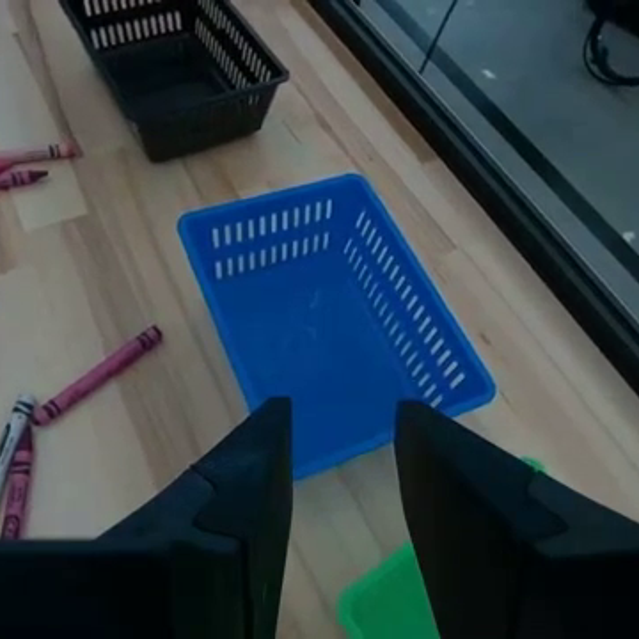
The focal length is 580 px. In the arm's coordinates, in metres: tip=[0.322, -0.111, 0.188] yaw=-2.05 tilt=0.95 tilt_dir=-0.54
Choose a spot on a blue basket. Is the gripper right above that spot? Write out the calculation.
Blue basket: at (338, 329)
Where the gripper would land: (280, 592)
Gap right in the picture: about 0.032 m
Gap up in the picture: about 0.145 m
Picture right, in the arm's axes = (cos(yaw), sin(yaw)) = (cos(-2.05), sin(-2.05)) = (-0.461, -0.887)
Picture up, in the arm's axes = (-sin(yaw), cos(yaw)) = (0.887, -0.461)
Move = gap right * picture right + gap up * picture up = 0.032 * (-0.461, -0.887) + 0.145 * (0.887, -0.461) = (0.114, -0.095) m
New position = tip + move = (0.322, -0.111) + (0.114, -0.095) = (0.436, -0.206) m
Length of the move = sqrt(0.114^2 + (-0.095)^2) = 0.148 m
Lined up (within 0.02 m)? 0.148 >= 0.02, so no
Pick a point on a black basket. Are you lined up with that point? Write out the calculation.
Black basket: at (192, 71)
Where the gripper would land: (280, 592)
Gap right in the picture: about -0.078 m
Gap up in the picture: about 0.373 m
Picture right, in the arm's axes = (cos(yaw), sin(yaw)) = (cos(-2.05), sin(-2.05)) = (-0.461, -0.887)
Picture up, in the arm's axes = (-sin(yaw), cos(yaw)) = (0.887, -0.461)
Move = gap right * picture right + gap up * picture up = -0.078 * (-0.461, -0.887) + 0.373 * (0.887, -0.461) = (0.367, -0.103) m
New position = tip + move = (0.322, -0.111) + (0.367, -0.103) = (0.689, -0.214) m
Length of the move = sqrt(0.367^2 + (-0.103)^2) = 0.381 m
Lined up (within 0.02 m)? 0.381 >= 0.02, so no
